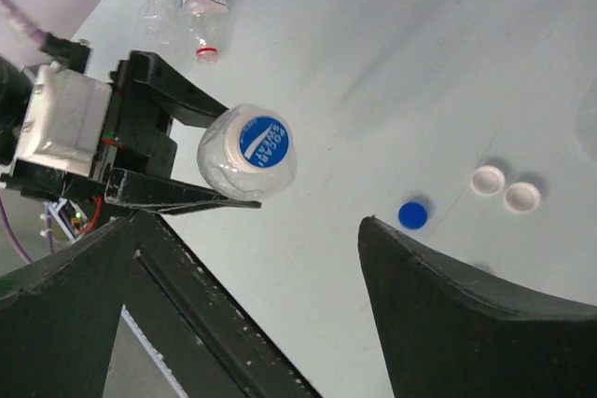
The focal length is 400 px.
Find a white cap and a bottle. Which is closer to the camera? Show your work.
White cap: at (521, 195), depth ≈ 40.7 cm
Bottle: at (244, 151), depth ≈ 18.6 cm
Compare the depths: 18.6 < 40.7
Closer: bottle
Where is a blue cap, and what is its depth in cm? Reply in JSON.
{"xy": [412, 215], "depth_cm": 43.9}
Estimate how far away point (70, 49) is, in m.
0.199
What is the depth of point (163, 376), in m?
0.508
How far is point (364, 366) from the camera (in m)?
0.429
